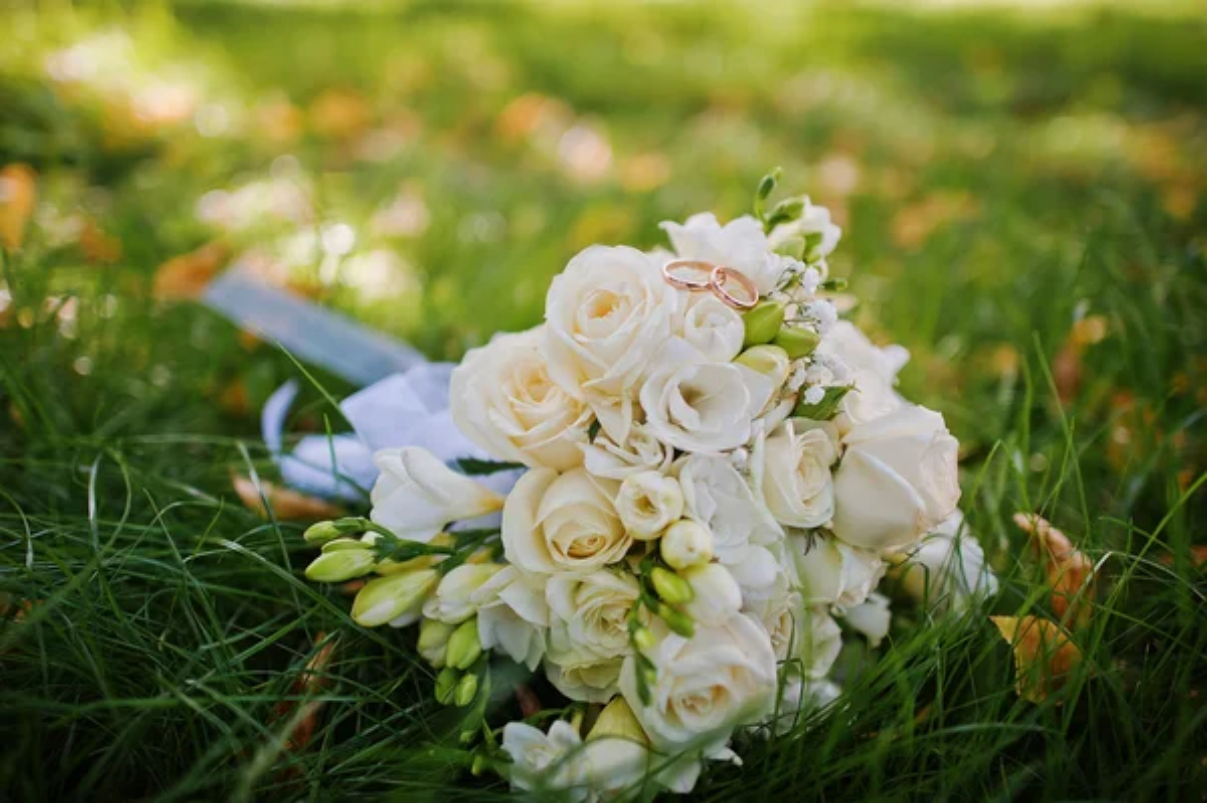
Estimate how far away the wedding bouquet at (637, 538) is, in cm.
55.7
